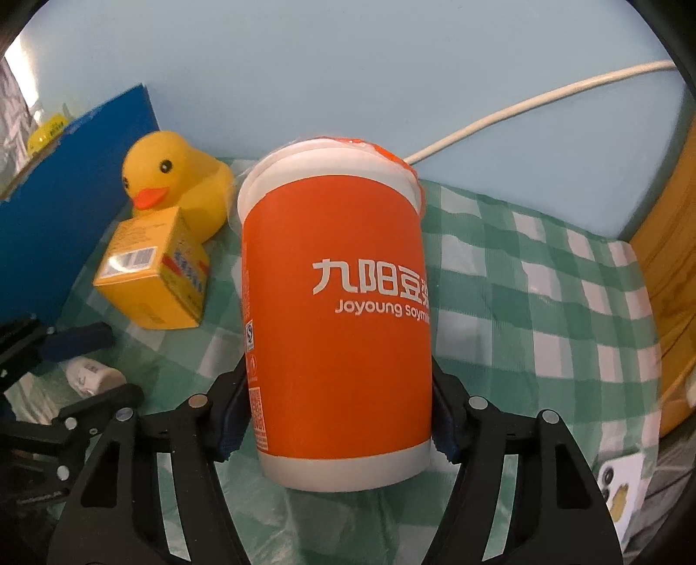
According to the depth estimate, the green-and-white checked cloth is 6 in from the camera.
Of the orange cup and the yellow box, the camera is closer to the orange cup.
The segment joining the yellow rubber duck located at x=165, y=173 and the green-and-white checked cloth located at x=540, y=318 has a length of 10 in.
